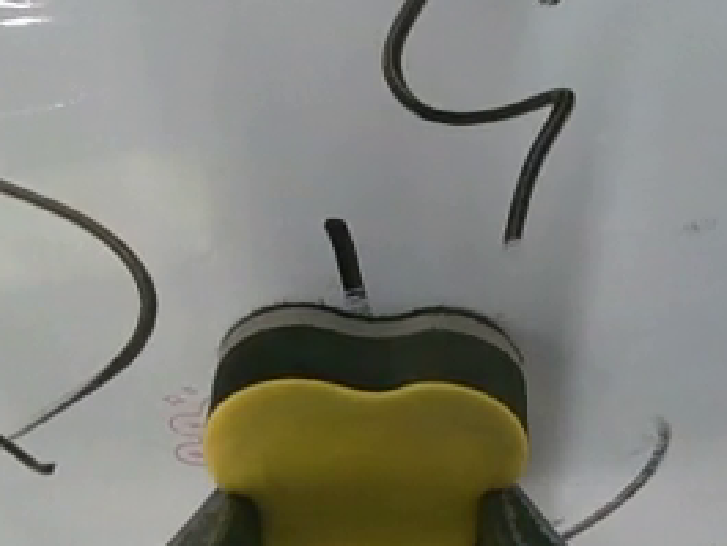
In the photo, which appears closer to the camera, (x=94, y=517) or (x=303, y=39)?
(x=303, y=39)

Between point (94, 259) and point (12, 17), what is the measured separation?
1.24 inches

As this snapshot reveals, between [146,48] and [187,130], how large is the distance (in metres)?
0.011

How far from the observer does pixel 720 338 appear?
14.3cm

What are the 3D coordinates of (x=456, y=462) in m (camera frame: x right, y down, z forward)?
(0.012, 0.024, 0.132)

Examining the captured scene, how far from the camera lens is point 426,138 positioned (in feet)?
0.425

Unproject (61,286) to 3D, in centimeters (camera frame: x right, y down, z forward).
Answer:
(-4.0, 0.2, 14.4)

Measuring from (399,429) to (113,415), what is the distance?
4.7 cm

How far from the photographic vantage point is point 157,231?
13.9cm

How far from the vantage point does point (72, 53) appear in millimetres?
128

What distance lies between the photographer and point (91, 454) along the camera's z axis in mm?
158

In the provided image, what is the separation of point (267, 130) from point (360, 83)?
0.013 m

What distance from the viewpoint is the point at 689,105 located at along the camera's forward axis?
4.95 inches

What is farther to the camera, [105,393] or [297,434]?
[105,393]

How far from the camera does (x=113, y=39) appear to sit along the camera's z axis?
12.7 cm

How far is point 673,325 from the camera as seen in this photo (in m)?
0.142

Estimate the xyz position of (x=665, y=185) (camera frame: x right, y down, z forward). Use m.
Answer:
(0.037, -0.011, 0.131)

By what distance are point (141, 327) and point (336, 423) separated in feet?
0.111

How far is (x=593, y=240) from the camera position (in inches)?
5.34

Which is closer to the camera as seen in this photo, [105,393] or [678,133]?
[678,133]
